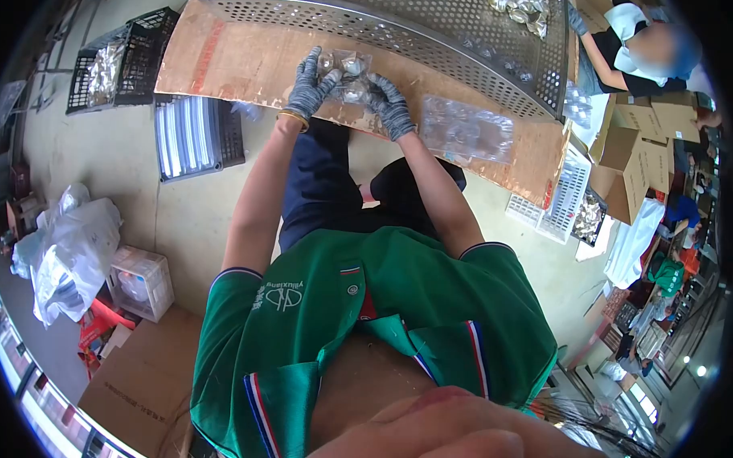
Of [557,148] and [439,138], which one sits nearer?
[439,138]

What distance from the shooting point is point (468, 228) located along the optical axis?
396 mm

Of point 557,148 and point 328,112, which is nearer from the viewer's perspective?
point 328,112

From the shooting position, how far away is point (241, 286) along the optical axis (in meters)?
0.25

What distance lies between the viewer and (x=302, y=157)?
1.580 feet

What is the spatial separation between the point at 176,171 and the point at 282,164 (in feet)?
2.16

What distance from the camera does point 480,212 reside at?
1.26 metres

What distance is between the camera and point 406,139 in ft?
1.44

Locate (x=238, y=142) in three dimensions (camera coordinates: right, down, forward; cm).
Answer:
(-52.7, -36.0, 88.2)

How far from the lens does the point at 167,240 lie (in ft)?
3.37

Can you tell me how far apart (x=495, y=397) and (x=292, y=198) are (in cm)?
46.5

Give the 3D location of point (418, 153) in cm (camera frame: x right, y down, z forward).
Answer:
(9.5, -13.8, 43.2)

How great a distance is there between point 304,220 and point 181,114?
0.67 m

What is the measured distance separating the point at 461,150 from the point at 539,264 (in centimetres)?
141.9

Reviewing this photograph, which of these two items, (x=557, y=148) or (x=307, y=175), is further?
(x=557, y=148)

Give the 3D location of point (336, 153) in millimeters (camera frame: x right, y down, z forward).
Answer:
(-61, -158, 498)

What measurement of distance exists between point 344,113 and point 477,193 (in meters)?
0.98

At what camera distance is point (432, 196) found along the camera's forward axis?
1.386ft

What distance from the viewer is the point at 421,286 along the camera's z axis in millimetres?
238

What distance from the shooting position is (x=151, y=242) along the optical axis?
0.99 meters

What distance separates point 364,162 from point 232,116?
0.58 metres
